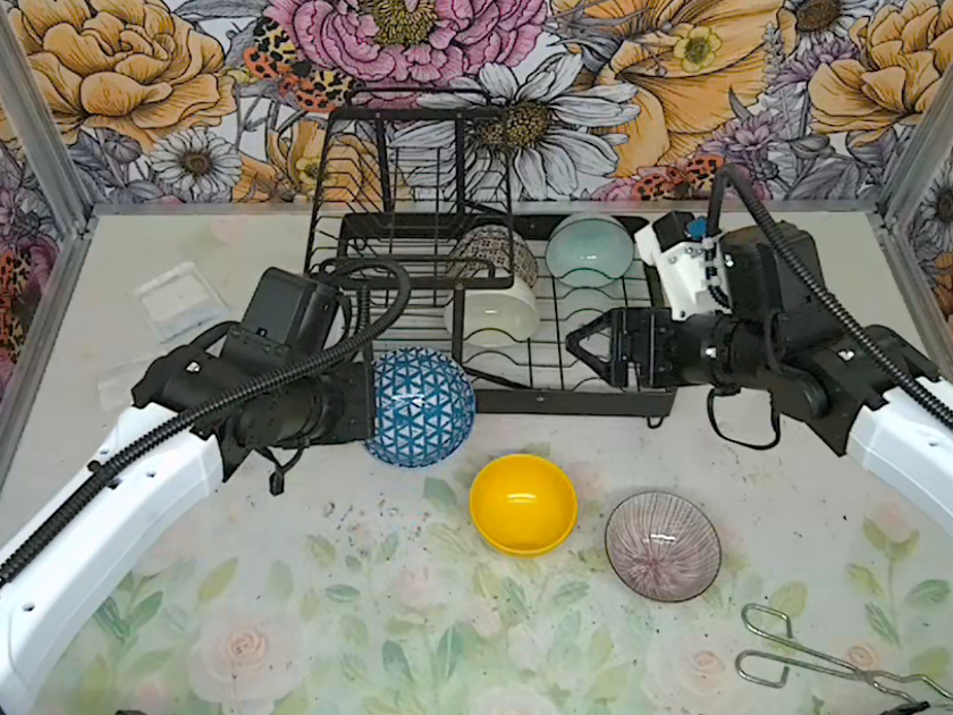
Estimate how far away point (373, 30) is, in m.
1.062
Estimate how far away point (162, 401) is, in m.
0.543
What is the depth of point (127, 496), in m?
0.490
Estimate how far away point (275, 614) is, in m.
0.877
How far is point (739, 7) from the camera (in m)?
1.042
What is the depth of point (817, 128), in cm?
118.2
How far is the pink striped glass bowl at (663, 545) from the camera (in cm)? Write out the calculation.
Edge pixels: (604, 545), (722, 545)
Actual size ≈ 11.9 cm
Size in pixels = 722 - 604 = 118 px
Focal length ≈ 860 px
Depth = focal length · actual size / size in pixels = 860 · 11.9 / 118 = 86.7 cm
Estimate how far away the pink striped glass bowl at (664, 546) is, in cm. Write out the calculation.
Edge pixels: (664, 489), (664, 602)
Actual size ≈ 11.1 cm
Size in pixels = 602 - 489 = 113 px
Depth = focal length · actual size / size in pixels = 860 · 11.1 / 113 = 84.5 cm
